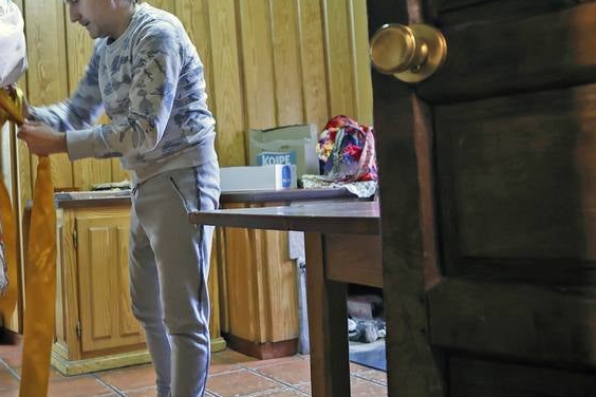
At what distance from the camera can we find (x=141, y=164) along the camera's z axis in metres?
1.89

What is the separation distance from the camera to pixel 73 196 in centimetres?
302

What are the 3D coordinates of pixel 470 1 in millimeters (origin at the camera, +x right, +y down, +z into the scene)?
(189, -231, 798)

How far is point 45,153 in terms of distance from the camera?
1.65 metres

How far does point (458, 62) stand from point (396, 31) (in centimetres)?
8

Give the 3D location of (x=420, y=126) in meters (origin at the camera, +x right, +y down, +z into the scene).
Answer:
(0.14, -0.09, 0.83)

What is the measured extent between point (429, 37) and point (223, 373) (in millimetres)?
2576

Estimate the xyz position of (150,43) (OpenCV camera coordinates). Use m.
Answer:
(-0.43, -0.45, 1.77)

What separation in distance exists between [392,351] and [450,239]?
0.17m

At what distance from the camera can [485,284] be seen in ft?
2.63

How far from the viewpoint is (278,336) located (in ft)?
11.4

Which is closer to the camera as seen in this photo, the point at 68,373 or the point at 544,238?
the point at 544,238

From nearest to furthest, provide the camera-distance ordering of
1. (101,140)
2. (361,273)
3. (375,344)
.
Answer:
(361,273) < (101,140) < (375,344)

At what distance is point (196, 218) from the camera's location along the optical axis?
5.52ft

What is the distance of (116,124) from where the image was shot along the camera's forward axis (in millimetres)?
1752

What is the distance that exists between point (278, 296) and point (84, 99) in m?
1.75

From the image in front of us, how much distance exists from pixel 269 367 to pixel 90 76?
1.78 meters

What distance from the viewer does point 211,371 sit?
314 cm

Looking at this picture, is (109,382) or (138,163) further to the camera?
(109,382)

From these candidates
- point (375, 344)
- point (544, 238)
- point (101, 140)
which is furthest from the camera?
point (375, 344)

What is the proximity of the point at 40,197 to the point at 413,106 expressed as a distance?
1.19m

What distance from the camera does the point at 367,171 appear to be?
3.56 m

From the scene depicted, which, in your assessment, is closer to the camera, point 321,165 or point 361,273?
point 361,273
